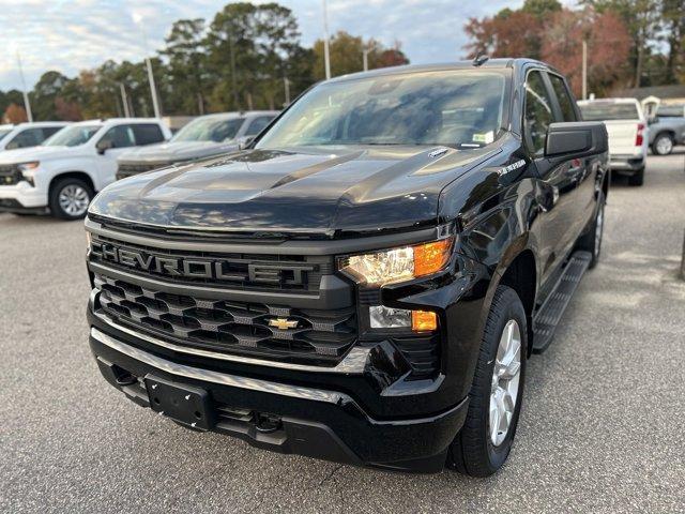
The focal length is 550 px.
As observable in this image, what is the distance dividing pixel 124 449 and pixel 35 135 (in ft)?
41.2

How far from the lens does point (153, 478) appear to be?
2615mm

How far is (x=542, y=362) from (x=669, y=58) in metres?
71.1

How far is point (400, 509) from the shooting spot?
7.61 feet

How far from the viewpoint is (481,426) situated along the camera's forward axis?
2176 millimetres

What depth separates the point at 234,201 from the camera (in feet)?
6.71

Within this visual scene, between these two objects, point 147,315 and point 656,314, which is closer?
point 147,315

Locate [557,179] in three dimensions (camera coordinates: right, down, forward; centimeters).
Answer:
(129, -47, 332)

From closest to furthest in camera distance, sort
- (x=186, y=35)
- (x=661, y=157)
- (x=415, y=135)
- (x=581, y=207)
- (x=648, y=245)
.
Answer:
(x=415, y=135) → (x=581, y=207) → (x=648, y=245) → (x=661, y=157) → (x=186, y=35)

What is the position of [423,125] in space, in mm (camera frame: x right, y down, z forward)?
(460, -746, 3129)

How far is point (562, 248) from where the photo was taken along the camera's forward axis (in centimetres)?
374

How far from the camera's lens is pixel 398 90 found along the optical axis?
3.47m

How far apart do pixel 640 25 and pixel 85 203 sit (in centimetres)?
6298

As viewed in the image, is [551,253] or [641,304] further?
[641,304]

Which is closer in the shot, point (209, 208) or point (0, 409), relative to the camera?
point (209, 208)

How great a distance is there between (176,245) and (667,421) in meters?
2.60

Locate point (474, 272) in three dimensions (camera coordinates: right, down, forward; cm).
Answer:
(49, 6, 202)

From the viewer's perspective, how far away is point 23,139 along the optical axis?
42.3 ft

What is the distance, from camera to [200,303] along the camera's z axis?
2102mm

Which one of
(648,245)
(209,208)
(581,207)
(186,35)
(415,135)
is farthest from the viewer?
(186,35)

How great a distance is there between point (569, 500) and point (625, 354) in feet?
5.48

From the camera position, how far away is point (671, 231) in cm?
718

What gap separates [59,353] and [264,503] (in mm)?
2493
